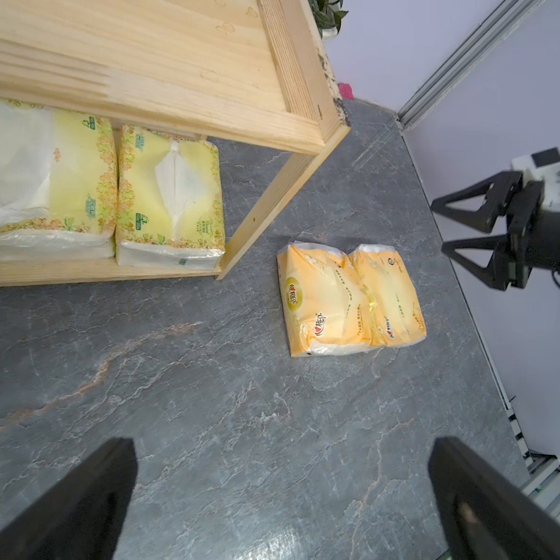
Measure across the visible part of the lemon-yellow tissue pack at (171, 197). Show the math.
Actual size ≈ 9.3 cm
Edges: (118, 195), (222, 200)
Size in the image = √((222 − 118)² + (200 − 195)²) = 104 px
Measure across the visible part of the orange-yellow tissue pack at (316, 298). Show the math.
Actual size ≈ 10.6 cm
Edges: (283, 303), (364, 292)
Size in the image = √((364 − 283)² + (303 − 292)²) = 82 px
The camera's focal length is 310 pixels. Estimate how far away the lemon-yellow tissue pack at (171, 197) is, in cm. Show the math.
Depth = focal length × actual size / size in the image = 310 × 9.3 / 104 = 27.7 cm
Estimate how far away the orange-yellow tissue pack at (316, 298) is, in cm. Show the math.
Depth = focal length × actual size / size in the image = 310 × 10.6 / 82 = 40.1 cm
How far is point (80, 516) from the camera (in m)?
0.07
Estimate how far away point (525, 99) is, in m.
0.59
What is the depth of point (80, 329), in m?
0.28
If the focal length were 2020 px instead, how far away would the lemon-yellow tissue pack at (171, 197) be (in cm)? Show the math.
Depth = focal length × actual size / size in the image = 2020 × 9.3 / 104 = 180.6 cm
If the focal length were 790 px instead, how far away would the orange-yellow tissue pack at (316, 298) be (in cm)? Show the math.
Depth = focal length × actual size / size in the image = 790 × 10.6 / 82 = 102.1 cm
